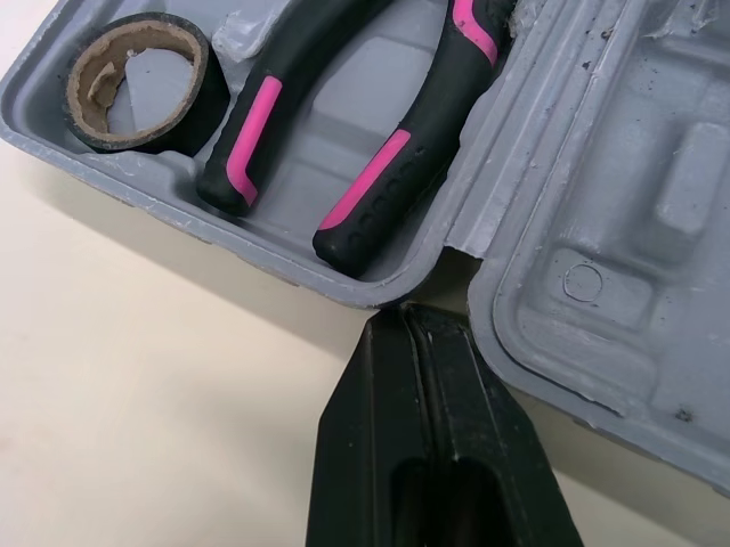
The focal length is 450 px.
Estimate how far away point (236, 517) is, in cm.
9.7
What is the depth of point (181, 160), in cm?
10.5
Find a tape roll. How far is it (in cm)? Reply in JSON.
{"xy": [95, 79], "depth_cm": 11.7}
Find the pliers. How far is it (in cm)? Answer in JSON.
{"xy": [315, 29], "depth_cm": 10.4}
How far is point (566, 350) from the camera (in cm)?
7.4
